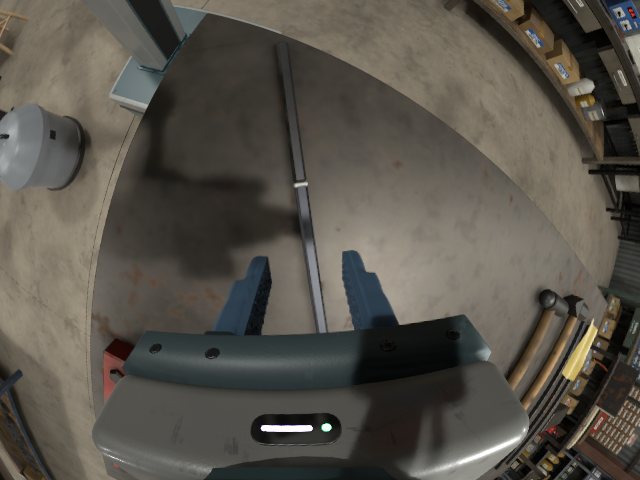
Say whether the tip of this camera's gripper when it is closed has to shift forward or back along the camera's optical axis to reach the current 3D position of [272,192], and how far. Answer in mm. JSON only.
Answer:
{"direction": "forward", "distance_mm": 43}

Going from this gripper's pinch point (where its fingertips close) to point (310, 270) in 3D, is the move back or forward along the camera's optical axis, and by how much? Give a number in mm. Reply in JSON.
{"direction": "forward", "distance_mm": 49}

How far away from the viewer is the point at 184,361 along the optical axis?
0.06 meters

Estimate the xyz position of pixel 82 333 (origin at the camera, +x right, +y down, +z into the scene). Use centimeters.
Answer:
(-127.7, 50.3, 91.5)

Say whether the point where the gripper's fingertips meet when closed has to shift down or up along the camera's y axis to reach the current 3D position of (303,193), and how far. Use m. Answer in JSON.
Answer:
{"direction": "up", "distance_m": 0.054}

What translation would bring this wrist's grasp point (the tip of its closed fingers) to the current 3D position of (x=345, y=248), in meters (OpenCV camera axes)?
(0.031, -0.010, 0.063)

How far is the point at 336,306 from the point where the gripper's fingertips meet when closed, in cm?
8.6

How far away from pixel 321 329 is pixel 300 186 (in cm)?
12.5

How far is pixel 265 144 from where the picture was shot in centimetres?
19.8

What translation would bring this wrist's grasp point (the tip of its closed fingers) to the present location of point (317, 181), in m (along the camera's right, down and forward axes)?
(0.007, -0.066, 0.049)

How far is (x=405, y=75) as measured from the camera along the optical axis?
1056mm

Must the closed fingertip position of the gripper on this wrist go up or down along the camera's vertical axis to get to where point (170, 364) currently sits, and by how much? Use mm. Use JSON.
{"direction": "down", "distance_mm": 19}

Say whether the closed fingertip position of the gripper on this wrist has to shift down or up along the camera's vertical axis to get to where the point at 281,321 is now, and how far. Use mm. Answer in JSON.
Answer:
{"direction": "down", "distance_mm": 56}

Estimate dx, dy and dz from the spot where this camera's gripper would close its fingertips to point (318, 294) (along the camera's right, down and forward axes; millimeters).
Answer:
(7, 29, 54)

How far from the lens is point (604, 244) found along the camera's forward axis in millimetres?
1838

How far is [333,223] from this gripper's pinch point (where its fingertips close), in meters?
0.07

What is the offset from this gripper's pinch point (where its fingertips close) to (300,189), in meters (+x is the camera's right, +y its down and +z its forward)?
(-0.006, -0.057, 0.037)

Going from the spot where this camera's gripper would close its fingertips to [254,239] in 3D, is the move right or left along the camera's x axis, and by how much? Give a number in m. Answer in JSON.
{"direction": "left", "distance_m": 0.045}
